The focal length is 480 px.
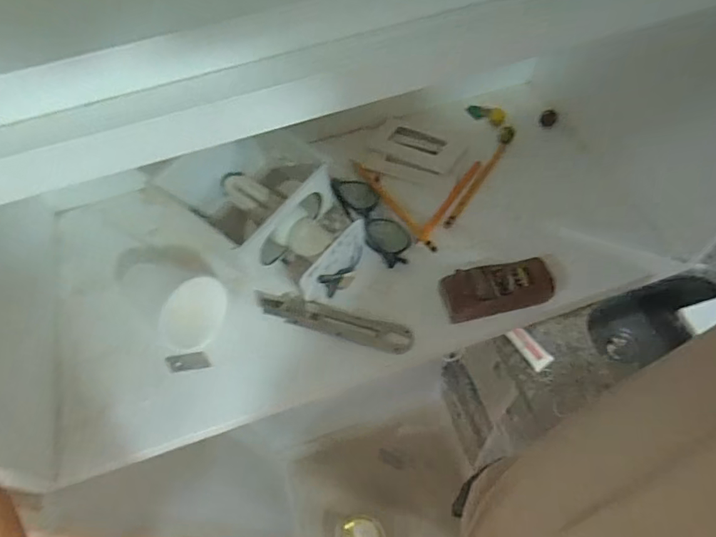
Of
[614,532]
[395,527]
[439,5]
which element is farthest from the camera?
[395,527]

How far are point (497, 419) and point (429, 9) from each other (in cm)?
133.8

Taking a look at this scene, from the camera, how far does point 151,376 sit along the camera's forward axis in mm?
481

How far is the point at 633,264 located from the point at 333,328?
1.076 ft

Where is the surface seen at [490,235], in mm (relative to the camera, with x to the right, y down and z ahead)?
(152, -38, 550)

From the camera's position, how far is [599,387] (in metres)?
1.083

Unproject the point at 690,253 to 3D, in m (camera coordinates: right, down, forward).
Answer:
(0.355, -0.016, 0.513)

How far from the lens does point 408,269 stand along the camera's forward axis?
1.754ft

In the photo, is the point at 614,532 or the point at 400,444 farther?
the point at 400,444

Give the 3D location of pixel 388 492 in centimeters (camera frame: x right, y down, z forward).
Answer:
(12.3, 88.8, 190.8)

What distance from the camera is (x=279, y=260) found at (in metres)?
0.535

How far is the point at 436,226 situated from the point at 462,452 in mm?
1615

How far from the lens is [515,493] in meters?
0.404

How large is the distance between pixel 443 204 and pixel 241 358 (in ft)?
0.953

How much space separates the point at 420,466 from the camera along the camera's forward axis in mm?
1928

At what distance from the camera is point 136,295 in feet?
1.703

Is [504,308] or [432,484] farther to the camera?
[432,484]

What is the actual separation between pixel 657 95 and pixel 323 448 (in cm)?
176.6

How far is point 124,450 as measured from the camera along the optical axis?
445 mm

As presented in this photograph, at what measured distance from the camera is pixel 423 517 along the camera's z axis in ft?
6.141

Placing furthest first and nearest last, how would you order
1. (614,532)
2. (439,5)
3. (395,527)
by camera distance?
(395,527)
(614,532)
(439,5)

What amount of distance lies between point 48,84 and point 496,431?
1430mm

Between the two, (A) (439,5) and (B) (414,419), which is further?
(B) (414,419)
